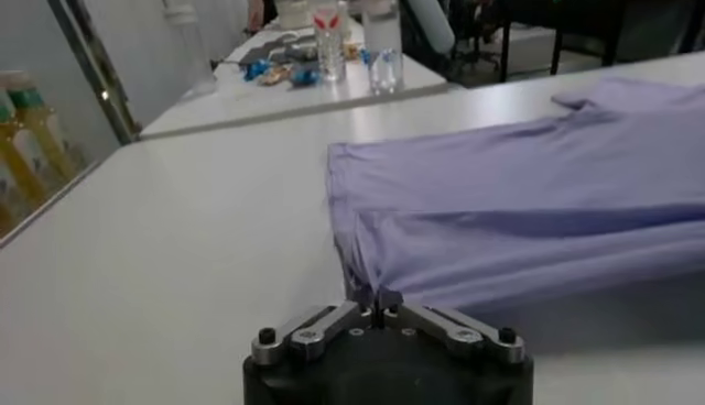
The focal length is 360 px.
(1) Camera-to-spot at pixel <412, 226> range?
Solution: 295 mm
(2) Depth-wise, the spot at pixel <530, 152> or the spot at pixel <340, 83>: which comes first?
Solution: the spot at pixel <530, 152>
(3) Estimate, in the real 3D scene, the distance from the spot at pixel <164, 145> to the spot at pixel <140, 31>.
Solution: 2073 mm
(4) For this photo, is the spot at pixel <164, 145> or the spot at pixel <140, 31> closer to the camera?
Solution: the spot at pixel <164, 145>
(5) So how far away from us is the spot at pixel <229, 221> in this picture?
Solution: 370 mm
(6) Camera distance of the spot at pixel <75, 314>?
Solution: 281 mm
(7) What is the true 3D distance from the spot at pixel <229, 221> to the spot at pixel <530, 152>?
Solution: 332 mm
